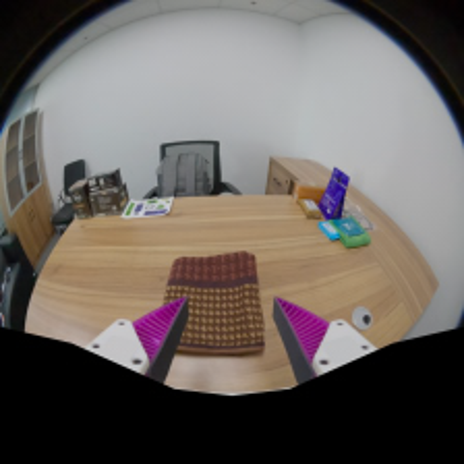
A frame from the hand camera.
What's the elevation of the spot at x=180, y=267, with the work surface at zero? Its height is 1.8 inches.
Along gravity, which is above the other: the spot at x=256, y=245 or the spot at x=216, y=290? It's the spot at x=216, y=290.
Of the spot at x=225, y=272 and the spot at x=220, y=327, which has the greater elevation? It's the spot at x=225, y=272.
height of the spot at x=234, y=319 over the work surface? It's 1.3 inches up.
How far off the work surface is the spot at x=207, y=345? It's 1.1 inches up.
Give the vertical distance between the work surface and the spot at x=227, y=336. Its height is 1.2 inches.
